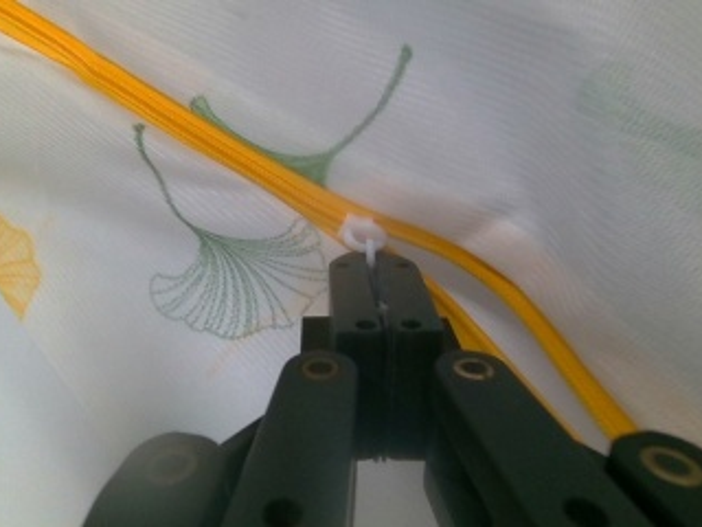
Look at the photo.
Which has the larger distance to the camera, the point at column 663, row 330 or the point at column 257, row 49?
Answer: That would be the point at column 257, row 49.
What's the depth of the point at column 626, row 126 in this frame?
Answer: Its depth is about 0.116 meters.
Let me know the depth of the point at column 380, row 198.
Answer: 0.114 meters or so.
Would the point at column 698, row 99 be farther from the viewpoint than the point at column 55, row 222?
Answer: no
Estimate how far from the lens the point at column 259, row 389 is.
Answer: I'd estimate 0.134 meters.
